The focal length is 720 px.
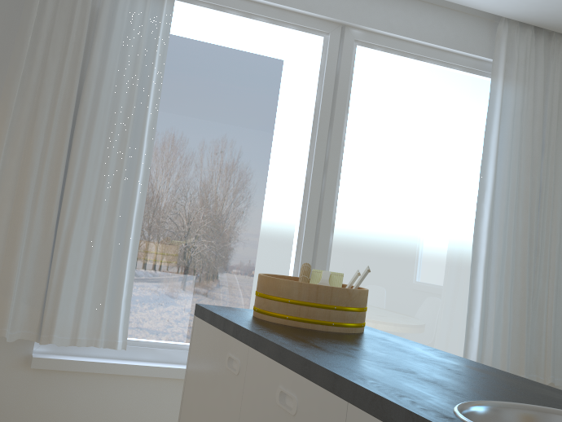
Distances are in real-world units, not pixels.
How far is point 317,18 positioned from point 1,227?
6.51ft

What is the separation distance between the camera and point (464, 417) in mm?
1251

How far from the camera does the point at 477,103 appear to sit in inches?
172

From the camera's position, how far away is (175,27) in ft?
12.1

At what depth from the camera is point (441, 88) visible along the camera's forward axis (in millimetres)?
4281

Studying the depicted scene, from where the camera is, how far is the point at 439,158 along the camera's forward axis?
427 cm

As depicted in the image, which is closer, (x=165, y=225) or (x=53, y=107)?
(x=53, y=107)

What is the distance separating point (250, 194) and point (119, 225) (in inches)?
29.1

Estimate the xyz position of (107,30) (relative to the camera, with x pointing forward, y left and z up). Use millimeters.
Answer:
(3409, 840, 871)

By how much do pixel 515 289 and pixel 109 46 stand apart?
104 inches

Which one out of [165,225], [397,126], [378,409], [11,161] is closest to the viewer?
[378,409]

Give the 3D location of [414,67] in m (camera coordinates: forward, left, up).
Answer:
(4.21, -0.79, 0.85)

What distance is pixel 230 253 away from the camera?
3809mm

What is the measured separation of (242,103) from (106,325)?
1322 millimetres

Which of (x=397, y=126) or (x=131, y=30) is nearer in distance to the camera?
(x=131, y=30)

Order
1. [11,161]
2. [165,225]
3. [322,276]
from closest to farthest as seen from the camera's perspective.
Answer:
[322,276]
[11,161]
[165,225]

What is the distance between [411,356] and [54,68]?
220 centimetres

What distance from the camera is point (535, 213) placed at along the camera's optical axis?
14.1 feet

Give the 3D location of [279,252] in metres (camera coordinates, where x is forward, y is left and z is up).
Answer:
(3.91, 0.01, -0.22)

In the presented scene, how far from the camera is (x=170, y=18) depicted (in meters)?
3.55

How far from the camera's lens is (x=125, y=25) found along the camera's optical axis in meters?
3.43

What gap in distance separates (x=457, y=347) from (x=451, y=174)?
39.4 inches

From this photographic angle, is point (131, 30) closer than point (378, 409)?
No
